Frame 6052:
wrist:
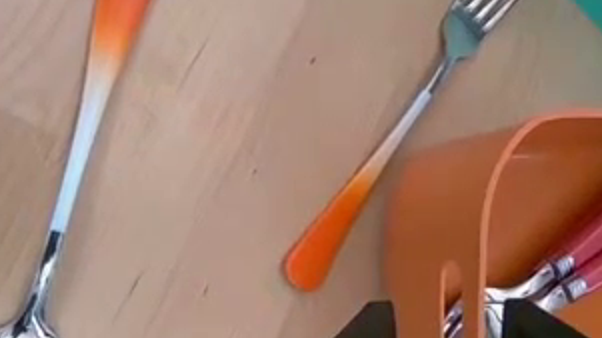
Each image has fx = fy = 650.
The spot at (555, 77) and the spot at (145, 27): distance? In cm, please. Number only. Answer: 19.0
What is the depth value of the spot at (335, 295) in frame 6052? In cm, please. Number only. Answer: 25.8
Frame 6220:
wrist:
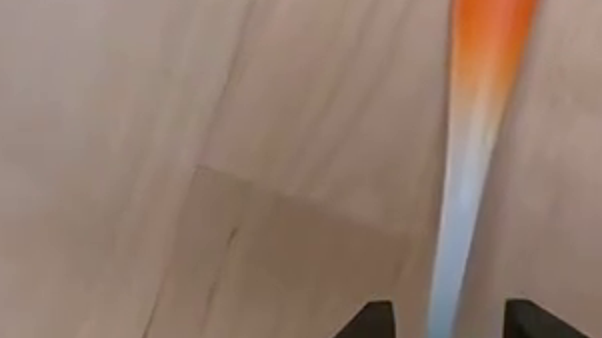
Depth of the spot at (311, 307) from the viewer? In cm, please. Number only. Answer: 11.8
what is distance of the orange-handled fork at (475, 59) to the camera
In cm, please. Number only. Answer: 11.1
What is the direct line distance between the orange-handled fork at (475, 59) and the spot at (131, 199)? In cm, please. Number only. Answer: 6.5
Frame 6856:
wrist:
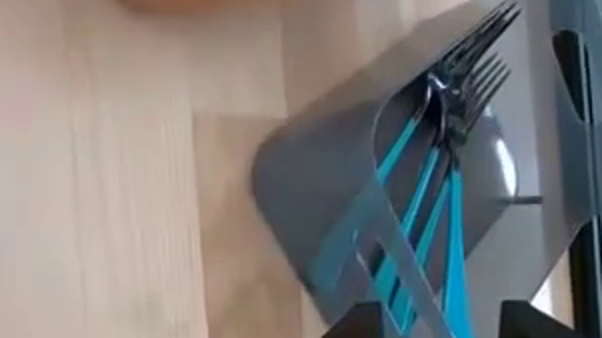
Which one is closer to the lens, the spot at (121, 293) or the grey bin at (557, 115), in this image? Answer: spot at (121, 293)
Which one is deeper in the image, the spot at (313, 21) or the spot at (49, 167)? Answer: spot at (313, 21)
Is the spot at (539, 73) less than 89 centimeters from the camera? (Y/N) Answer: Y
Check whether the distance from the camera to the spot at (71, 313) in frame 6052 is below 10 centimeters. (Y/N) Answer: N
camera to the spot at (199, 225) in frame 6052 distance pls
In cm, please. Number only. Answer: 23.5
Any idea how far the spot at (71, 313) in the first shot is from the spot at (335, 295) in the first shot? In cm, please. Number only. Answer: 9.7
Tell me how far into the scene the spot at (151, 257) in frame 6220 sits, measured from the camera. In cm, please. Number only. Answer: 12.0
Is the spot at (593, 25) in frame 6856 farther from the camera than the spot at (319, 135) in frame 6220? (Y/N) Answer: Y
